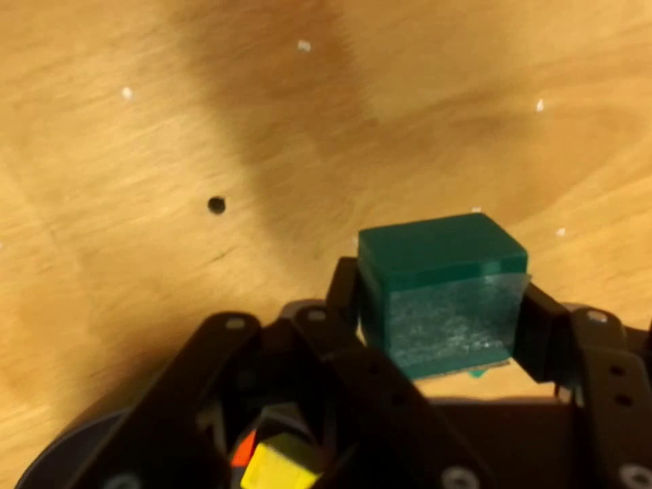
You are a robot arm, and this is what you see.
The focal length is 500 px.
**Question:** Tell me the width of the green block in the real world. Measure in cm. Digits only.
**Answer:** 4

